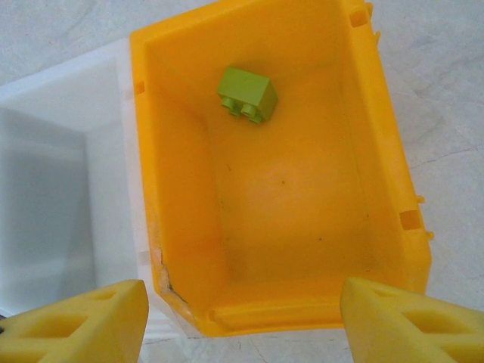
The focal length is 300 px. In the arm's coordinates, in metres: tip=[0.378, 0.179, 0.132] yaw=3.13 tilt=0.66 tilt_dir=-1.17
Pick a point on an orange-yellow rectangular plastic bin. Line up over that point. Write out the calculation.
Orange-yellow rectangular plastic bin: at (287, 219)
Where the gripper would land: (292, 257)
Offset right in the picture ~ -0.002 m
Offset up in the picture ~ 0.025 m
Picture right, in the arm's axes = (cos(yaw), sin(yaw)) = (cos(3.13), sin(3.13)) = (-1.000, 0.012)
Picture up, in the arm's axes = (-sin(yaw), cos(yaw)) = (-0.012, -1.000)
Move = offset right * picture right + offset up * picture up = -0.002 * (-1.000, 0.012) + 0.025 * (-0.012, -1.000) = (0.002, -0.025) m
Goal = tip + move = (0.378, 0.179) + (0.002, -0.025) = (0.380, 0.154) m
Distance to move = sqrt(0.002**2 + (-0.025)**2) = 0.025 m
Already lined up (within 0.02 m)? 0.025 >= 0.02, so no
